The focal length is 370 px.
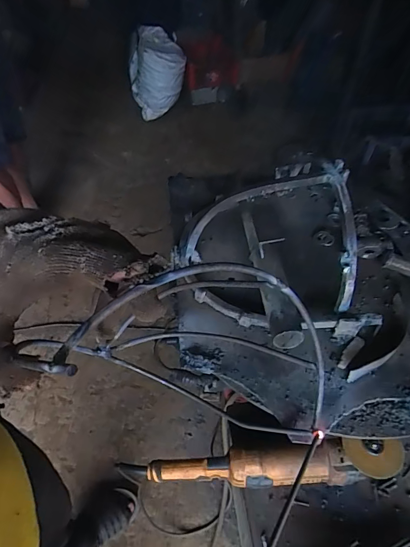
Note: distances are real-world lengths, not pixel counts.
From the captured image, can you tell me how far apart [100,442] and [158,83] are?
6.663ft

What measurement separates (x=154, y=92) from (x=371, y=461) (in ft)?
7.599

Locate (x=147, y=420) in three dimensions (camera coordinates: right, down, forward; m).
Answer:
(-0.185, 0.472, 1.181)

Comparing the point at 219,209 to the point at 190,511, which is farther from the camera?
the point at 190,511

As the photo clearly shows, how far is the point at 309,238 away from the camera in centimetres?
52.0

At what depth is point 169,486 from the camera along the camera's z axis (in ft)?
3.463

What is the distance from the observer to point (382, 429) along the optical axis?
14.51 inches

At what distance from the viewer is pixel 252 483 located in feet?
1.832

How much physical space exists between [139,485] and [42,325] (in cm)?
70.0

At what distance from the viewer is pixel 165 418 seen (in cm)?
118.6

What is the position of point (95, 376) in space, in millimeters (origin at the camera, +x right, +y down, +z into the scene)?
(-379, 357, 1278)

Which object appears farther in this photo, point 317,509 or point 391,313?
point 317,509

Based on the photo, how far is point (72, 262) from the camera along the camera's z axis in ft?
0.645

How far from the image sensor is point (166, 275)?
0.650 feet

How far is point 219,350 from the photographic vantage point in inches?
15.49

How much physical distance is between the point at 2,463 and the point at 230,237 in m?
0.353

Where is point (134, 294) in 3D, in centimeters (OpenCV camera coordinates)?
(-3.6, 1.1, 18.8)

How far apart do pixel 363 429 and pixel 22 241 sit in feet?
1.150

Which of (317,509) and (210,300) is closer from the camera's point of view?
(210,300)

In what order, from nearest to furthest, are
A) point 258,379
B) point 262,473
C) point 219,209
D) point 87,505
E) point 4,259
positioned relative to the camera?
point 4,259
point 258,379
point 219,209
point 262,473
point 87,505

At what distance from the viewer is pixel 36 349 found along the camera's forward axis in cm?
132.5

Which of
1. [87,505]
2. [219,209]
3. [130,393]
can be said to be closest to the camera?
[219,209]

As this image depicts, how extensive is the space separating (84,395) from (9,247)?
1.152 meters
